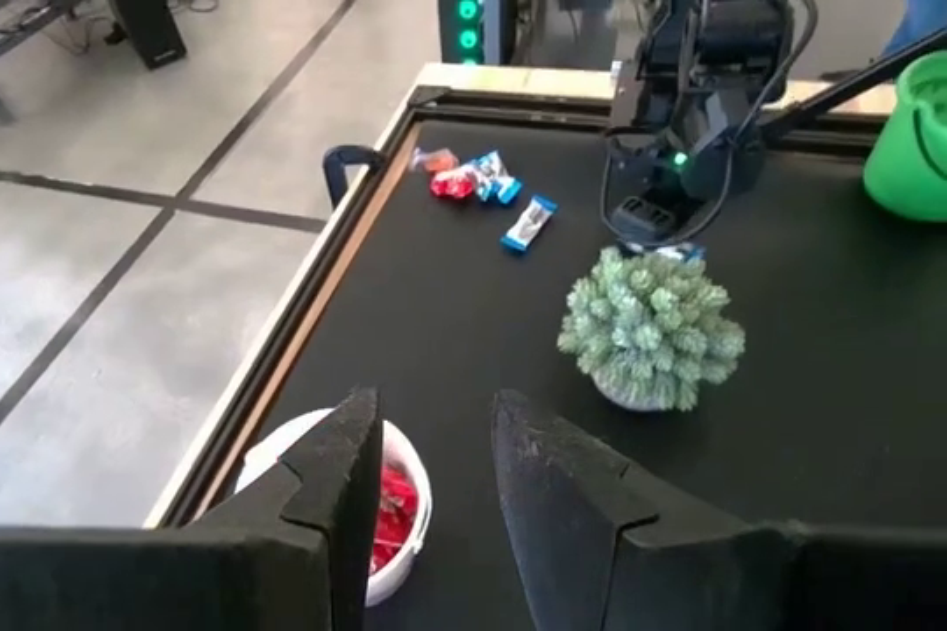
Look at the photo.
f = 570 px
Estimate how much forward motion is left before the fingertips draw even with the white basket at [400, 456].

11.5 inches

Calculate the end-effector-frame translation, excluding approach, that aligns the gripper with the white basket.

left 0.1 inches, then down 8.0 inches

